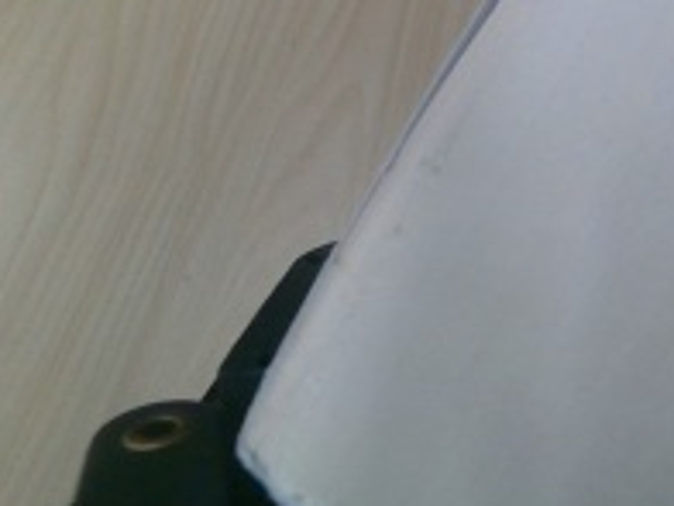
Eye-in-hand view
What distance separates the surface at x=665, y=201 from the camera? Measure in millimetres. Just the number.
68

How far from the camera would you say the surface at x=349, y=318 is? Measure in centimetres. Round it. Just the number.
7

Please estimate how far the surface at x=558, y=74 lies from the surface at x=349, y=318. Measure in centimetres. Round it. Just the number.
3

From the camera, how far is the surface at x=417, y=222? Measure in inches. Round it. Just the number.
3

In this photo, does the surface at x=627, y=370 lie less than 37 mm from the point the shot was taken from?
no

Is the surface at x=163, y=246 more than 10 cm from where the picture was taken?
yes

